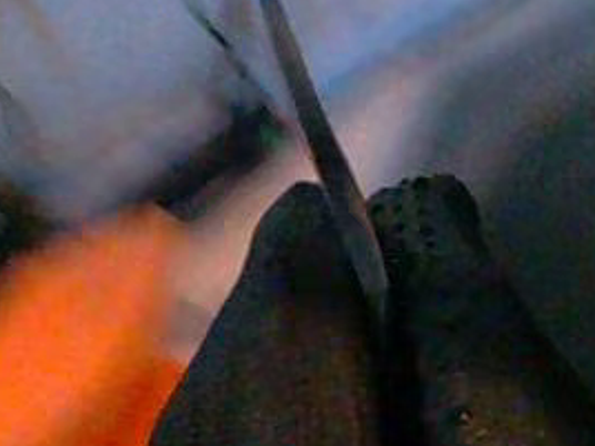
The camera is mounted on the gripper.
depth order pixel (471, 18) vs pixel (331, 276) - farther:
Pixel (471, 18).
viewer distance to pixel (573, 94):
36.1 cm.
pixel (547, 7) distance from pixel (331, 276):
36.3 cm.
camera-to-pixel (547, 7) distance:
40.6 cm.
